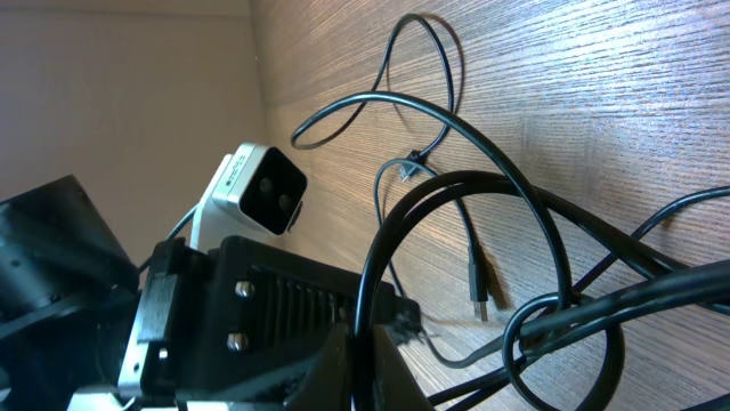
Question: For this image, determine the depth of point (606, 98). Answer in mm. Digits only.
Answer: 155

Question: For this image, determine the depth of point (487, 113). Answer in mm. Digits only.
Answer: 216

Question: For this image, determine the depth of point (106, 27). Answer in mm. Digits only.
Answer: 593

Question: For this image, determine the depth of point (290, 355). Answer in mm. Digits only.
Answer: 140

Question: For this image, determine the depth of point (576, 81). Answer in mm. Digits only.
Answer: 165

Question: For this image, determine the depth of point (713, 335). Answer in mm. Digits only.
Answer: 138

